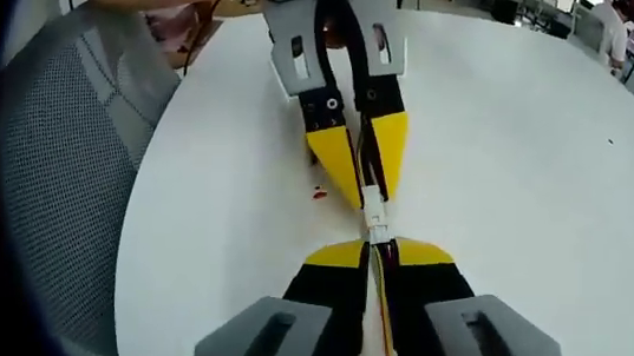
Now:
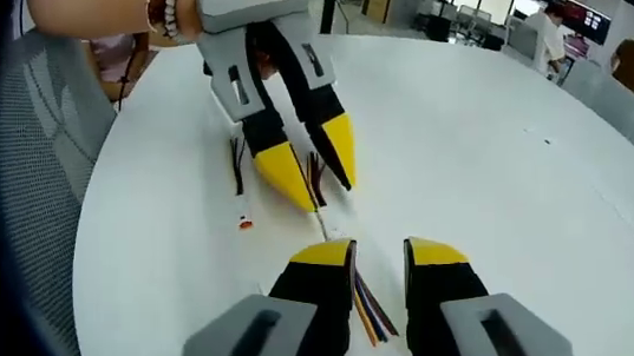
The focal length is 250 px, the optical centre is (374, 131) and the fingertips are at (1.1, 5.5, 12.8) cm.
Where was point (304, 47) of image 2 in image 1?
[374, 27]
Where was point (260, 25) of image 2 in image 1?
out of view
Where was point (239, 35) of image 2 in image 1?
[307, 6]
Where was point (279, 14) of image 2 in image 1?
out of view
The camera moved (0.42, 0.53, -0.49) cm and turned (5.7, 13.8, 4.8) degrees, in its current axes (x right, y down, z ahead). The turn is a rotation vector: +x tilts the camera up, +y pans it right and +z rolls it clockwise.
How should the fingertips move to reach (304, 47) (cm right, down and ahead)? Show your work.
In image 1: (374, 27)
Lens distortion: small
With the camera's turn undone = (374, 27) rotated by (-5.7, -13.8, -4.8) degrees = (306, 55)
Shift in y = 55 − 47 = 8 px, too small to triangulate
Estimated depth ≈ 16.2 cm
Right of the camera ≈ -4.9 cm
Down from the camera ≈ -5.8 cm
From the fingertips = (right, down, depth) − fingertips = (-4.9, -5.8, 16.2) − (1.1, 5.5, 12.8) = (-6.0, -11.3, 3.4) cm
Between the fingers? no
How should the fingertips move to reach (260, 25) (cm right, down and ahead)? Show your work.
In image 1: out of view, so can't triangulate
Estimated depth ≈ 15.1 cm
Right of the camera ≈ -8.0 cm
Down from the camera ≈ -7.4 cm
From the fingertips = (right, down, depth) − fingertips = (-8.0, -7.4, 15.1) − (1.1, 5.5, 12.8) = (-9.1, -12.9, 2.3) cm
Between the fingers? no
